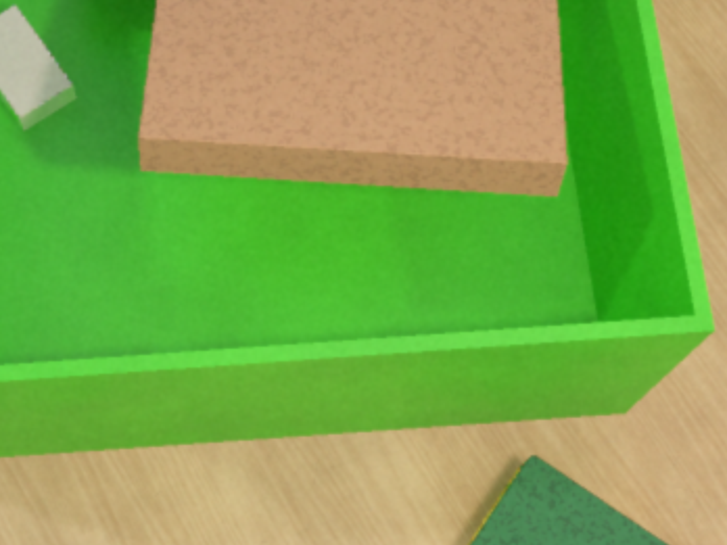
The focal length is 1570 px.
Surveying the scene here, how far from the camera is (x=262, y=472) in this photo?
85.8 cm

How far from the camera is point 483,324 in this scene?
2.921 feet

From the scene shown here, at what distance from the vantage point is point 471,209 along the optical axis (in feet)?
2.987

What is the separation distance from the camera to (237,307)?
88.2 centimetres

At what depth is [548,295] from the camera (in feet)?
2.948
